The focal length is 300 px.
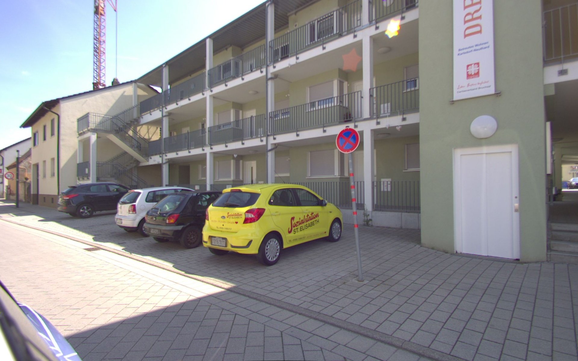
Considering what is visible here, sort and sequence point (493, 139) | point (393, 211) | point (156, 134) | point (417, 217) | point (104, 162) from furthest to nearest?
point (156, 134) → point (104, 162) → point (393, 211) → point (417, 217) → point (493, 139)

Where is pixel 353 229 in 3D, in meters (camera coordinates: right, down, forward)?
(2.29, 1.60, 9.92)

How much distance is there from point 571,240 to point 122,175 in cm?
2319

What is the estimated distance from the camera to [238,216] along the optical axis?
5543 millimetres

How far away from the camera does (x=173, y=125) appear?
22.9 meters

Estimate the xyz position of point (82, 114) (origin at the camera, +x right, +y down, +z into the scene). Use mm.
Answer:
(-14332, -4483, 21267)

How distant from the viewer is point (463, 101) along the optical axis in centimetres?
635

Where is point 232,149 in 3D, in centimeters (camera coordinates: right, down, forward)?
(-258, -142, 1486)

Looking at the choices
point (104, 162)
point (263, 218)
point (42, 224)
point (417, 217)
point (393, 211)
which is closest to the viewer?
point (263, 218)

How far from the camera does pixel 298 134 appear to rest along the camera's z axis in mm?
12019

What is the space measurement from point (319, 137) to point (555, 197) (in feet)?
23.3

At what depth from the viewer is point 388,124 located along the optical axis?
953 cm

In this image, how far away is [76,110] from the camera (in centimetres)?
2101

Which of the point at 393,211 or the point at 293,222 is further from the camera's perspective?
the point at 393,211

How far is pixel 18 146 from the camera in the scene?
149 feet

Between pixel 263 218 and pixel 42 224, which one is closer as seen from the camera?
pixel 263 218

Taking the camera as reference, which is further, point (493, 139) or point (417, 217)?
point (417, 217)

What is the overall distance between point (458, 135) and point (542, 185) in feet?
5.57

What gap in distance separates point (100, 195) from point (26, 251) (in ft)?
25.5

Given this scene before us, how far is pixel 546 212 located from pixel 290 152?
1110 centimetres

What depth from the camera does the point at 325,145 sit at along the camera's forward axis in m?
13.0

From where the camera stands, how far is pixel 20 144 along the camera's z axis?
150 ft

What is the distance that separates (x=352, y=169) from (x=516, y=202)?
23.9 ft
